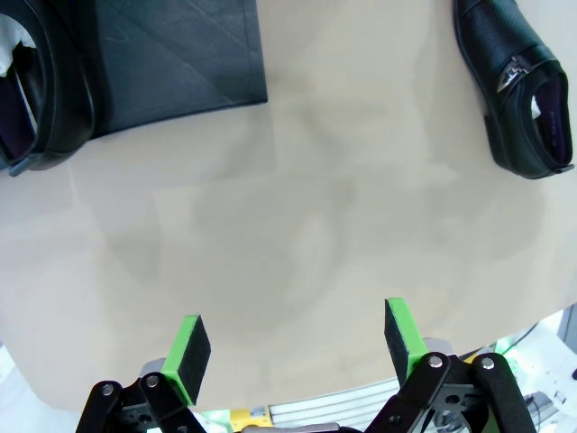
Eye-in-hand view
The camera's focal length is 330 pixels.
How far is the point at (107, 356) from me, looking through this camera, in meters? 0.37 metres
Distance from camera to the point at (108, 99): does it exceed 0.3 metres? nope
Guess how far the point at (321, 304) is from the lens. Give it in meters. 0.37 metres
Looking at this photo, what's the depth of the point at (305, 235), in meters? 0.35 metres
Determine the distance from the point at (370, 34) to the point at (541, 207). Give it in meters. 0.34 metres
The point at (541, 207) is less than 0.2 metres from camera, true? nope
